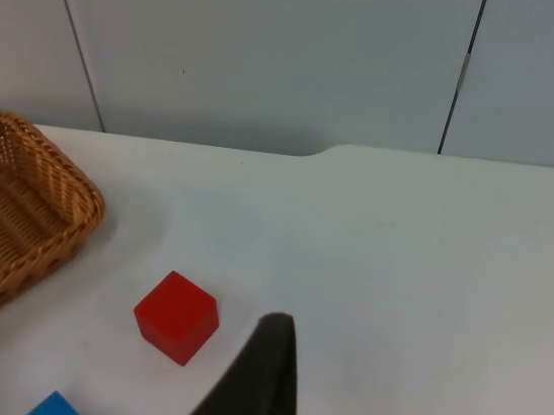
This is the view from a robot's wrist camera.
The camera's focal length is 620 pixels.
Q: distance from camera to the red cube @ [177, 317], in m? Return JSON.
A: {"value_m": 0.508}
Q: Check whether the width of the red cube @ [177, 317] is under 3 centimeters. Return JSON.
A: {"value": false}
